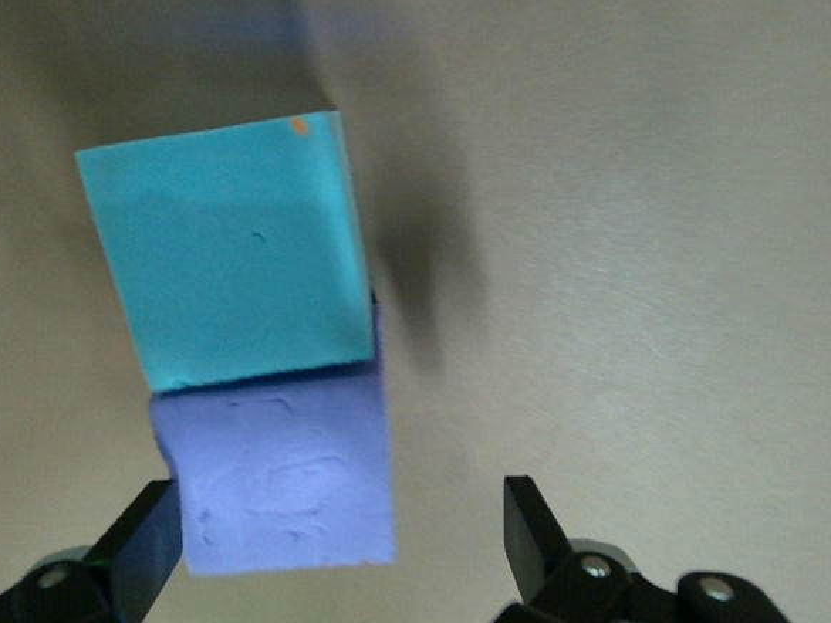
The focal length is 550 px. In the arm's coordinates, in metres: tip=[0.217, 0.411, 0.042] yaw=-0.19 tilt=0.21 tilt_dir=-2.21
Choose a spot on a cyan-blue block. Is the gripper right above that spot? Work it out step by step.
Cyan-blue block: at (229, 232)
Spot straight below the gripper: (343, 484)
Offset right in the picture ≈ -0.023 m
Offset up in the picture ≈ 0.079 m
Picture right, in the arm's axes = (cos(yaw), sin(yaw)) = (cos(-0.19), sin(-0.19)) = (0.982, -0.189)
Picture up, in the arm's axes = (-sin(yaw), cos(yaw)) = (0.189, 0.982)
Move = offset right * picture right + offset up * picture up = -0.023 * (0.982, -0.189) + 0.079 * (0.189, 0.982) = (-0.008, 0.082) m
Target = tip + move = (0.217, 0.411) + (-0.008, 0.082) = (0.209, 0.493) m
Length of the move = sqrt((-0.008)^2 + 0.082^2) = 0.082 m
Lined up (within 0.02 m)? 0.082 >= 0.02, so no
